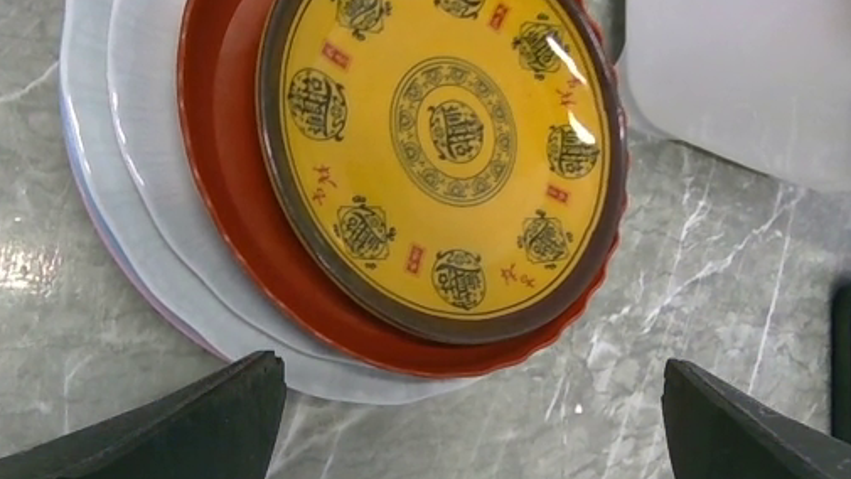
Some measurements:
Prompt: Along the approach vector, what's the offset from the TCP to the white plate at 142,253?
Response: 44 mm

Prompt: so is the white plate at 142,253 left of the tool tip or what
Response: Yes

